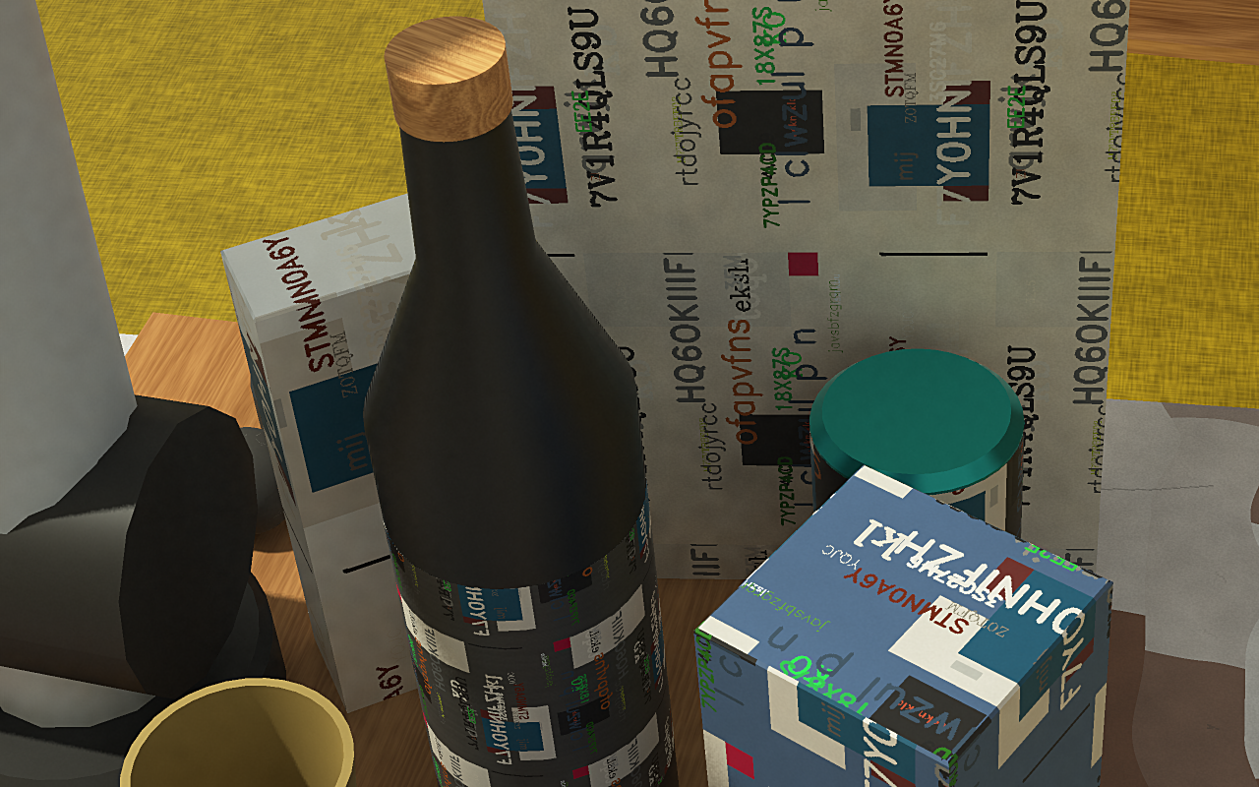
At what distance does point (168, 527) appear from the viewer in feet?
2.51

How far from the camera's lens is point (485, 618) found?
687mm

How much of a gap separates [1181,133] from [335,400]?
4.786ft

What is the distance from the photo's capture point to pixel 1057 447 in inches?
32.47

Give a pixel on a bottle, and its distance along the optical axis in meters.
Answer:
[509, 461], 0.652 meters

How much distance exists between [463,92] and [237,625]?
297mm

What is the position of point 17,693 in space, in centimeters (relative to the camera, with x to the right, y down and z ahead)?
(-19.9, 9.7, 80.3)

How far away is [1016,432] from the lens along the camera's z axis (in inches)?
29.66

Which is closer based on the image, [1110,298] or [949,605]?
[949,605]

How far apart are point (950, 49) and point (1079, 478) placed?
0.585ft

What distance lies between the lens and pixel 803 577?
0.60 meters

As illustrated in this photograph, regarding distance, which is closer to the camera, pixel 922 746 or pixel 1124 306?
pixel 922 746

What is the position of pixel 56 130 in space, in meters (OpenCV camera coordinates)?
(-0.162, -0.075, 0.700)

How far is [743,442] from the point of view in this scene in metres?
0.84

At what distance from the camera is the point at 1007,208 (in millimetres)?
761

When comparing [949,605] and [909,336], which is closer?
[949,605]

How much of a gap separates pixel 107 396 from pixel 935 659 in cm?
29.4

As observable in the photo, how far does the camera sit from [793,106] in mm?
744
